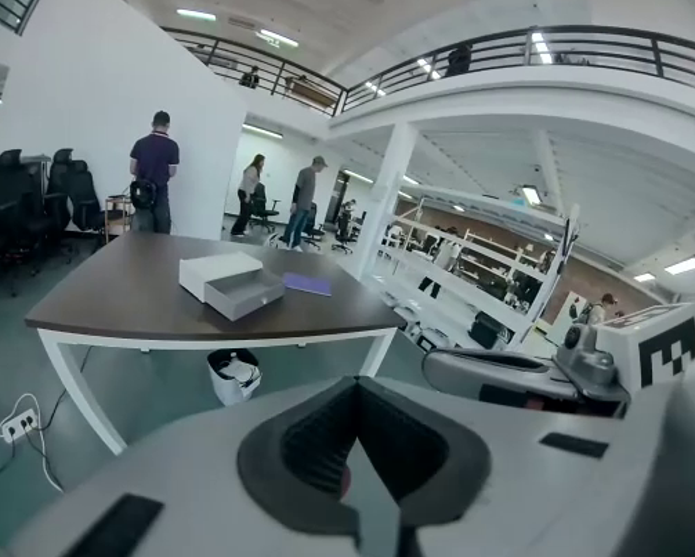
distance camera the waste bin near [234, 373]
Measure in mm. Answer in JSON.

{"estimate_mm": 916}

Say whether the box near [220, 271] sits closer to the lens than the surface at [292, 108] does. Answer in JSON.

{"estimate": true}

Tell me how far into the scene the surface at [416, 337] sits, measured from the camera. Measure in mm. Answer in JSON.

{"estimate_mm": 2280}

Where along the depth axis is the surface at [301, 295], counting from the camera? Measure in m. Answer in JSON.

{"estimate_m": 0.778}

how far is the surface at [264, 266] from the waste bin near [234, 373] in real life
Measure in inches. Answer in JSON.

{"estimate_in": 22.2}

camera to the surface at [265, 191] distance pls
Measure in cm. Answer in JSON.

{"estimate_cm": 509.5}

